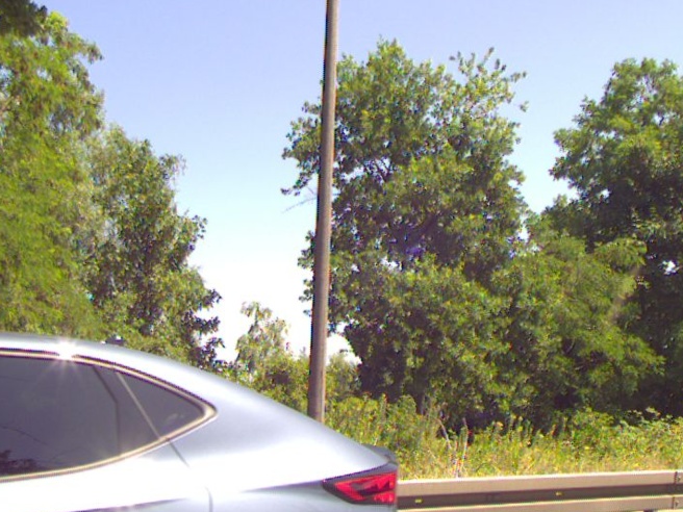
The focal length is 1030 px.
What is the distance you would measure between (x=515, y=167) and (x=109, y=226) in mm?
11787

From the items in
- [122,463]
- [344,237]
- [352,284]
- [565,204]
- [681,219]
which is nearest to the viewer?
[122,463]

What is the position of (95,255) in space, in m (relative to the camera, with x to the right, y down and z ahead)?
(-7.30, -0.04, 29.87)

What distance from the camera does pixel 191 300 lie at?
26907 millimetres

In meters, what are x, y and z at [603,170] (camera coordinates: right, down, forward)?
(7.94, -2.45, 32.88)

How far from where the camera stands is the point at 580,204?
110ft

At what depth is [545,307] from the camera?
2655 cm

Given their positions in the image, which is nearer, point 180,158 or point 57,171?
point 57,171

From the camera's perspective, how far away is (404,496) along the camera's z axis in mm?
3539

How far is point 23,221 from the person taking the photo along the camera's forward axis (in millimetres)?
18190

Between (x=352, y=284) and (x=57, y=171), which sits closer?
(x=57, y=171)

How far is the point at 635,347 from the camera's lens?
2695 cm

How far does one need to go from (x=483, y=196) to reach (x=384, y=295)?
5211mm

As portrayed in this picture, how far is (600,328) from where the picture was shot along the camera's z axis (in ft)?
84.5

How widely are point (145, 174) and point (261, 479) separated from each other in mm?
23270

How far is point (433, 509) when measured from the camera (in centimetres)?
361

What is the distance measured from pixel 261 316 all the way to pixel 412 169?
926 inches

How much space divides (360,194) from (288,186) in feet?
12.4

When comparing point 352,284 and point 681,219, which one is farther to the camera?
point 681,219

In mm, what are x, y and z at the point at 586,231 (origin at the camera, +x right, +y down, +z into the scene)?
(7453, -651, 32642)

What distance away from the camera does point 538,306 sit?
1001 inches

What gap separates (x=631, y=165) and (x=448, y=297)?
39.0ft

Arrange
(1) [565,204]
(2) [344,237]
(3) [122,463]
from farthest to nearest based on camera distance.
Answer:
(1) [565,204] > (2) [344,237] > (3) [122,463]
